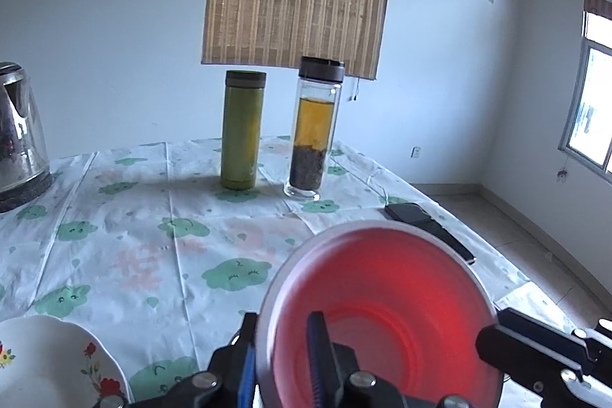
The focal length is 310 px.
Operator: Can you confirm whether the green flask is narrower than 40 mm? (Y/N)
Robot: N
Operator: The green flask is the goal: which vertical direction on screen gets the red bowl at (389,333) there?
Robot: Up
Operator: The red bowl at (389,333) is the target. Does the green flask need to go farther from the camera or closer to it to reach it? Answer with one word.
Robot: Closer
